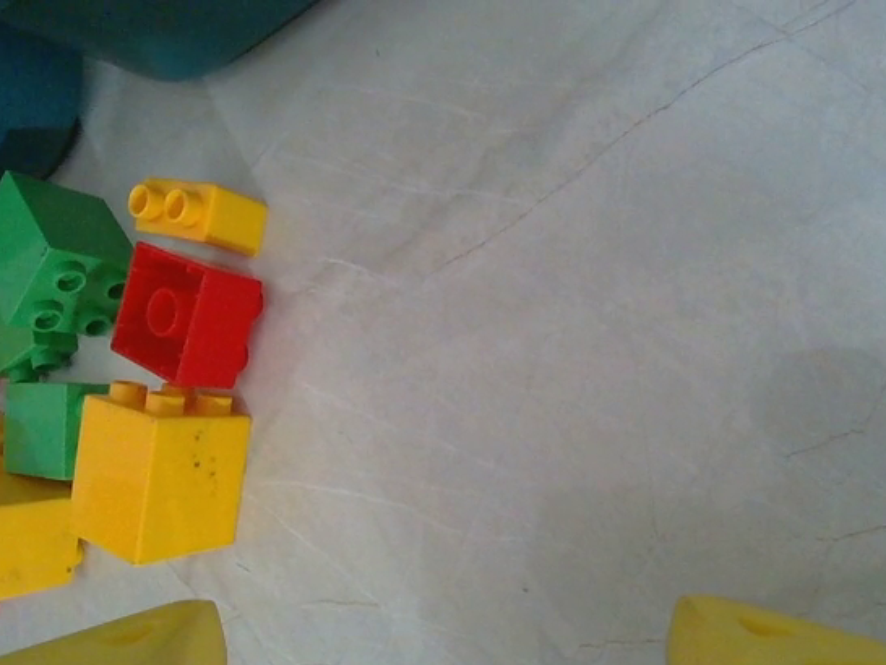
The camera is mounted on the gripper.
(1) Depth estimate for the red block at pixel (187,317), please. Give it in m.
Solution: ~0.166 m.
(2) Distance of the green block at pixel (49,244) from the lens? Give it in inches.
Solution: ~7.2 in.
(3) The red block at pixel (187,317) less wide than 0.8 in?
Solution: No.
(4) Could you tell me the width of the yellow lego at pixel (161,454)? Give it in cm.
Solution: ~4.3 cm.
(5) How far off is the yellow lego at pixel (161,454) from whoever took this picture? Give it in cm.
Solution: ~15.8 cm.
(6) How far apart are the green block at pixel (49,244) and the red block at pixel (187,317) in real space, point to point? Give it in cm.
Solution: ~5.5 cm.
